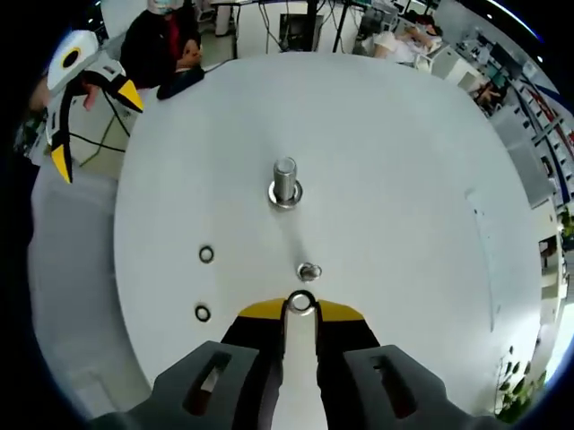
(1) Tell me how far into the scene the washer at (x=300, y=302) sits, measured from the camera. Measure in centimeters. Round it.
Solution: roughly 12 cm
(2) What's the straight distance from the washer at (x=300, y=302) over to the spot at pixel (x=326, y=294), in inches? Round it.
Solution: roughly 3 in
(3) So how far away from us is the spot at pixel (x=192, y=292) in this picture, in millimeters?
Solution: roughly 172 mm
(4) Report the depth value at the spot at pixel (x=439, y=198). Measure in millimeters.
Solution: roughly 225 mm
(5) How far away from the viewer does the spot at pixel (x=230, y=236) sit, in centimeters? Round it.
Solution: roughly 19 cm
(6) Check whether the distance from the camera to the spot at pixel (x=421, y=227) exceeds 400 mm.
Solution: no
